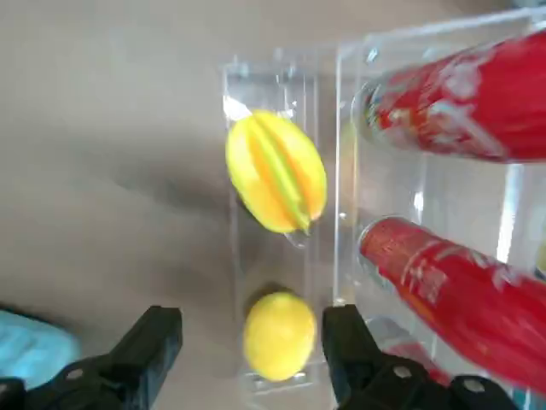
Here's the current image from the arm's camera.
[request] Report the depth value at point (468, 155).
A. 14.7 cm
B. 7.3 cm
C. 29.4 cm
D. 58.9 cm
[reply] A
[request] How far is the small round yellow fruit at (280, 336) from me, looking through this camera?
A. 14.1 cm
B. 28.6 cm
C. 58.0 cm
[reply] B
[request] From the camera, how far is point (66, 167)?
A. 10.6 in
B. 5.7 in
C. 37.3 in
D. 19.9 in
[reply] A
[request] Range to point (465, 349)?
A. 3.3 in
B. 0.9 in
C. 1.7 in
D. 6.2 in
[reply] D
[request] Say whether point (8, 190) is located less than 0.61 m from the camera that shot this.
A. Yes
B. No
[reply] A
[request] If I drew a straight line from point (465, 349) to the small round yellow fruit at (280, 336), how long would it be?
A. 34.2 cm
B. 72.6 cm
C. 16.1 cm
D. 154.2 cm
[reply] C
